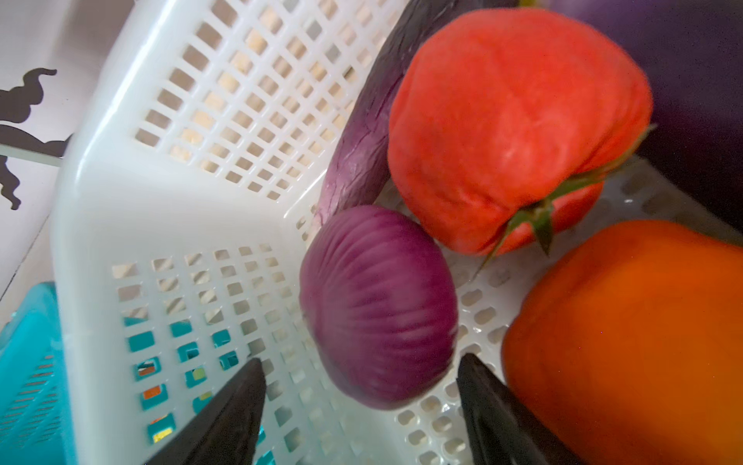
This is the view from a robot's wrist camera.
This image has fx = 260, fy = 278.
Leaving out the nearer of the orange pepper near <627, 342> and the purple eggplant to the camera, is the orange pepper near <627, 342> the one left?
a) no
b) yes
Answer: a
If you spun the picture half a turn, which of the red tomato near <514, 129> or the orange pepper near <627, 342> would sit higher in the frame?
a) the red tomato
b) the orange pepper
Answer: b
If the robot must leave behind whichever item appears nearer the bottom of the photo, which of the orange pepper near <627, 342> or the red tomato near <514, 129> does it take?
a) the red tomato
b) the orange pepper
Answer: a
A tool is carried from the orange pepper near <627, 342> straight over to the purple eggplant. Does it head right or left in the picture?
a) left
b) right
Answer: a
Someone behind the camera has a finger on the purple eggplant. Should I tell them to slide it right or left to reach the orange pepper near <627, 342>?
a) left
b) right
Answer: b
